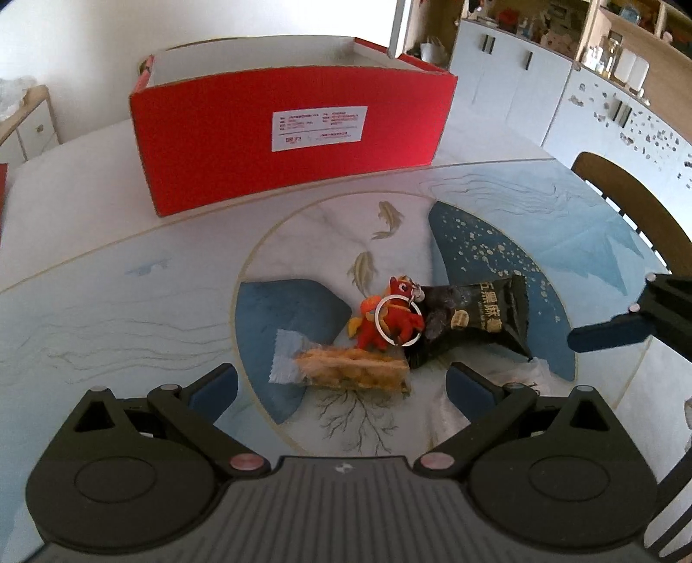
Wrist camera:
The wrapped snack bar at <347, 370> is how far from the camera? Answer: about 0.152 m
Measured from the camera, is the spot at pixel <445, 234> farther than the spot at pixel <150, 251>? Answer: yes
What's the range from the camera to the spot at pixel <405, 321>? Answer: about 0.172 m
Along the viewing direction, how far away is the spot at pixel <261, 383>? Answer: about 0.160 m
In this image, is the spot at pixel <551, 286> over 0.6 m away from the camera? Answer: no
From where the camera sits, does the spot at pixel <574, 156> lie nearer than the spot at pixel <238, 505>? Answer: no
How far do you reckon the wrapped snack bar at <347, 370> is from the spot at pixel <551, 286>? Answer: about 0.196 m
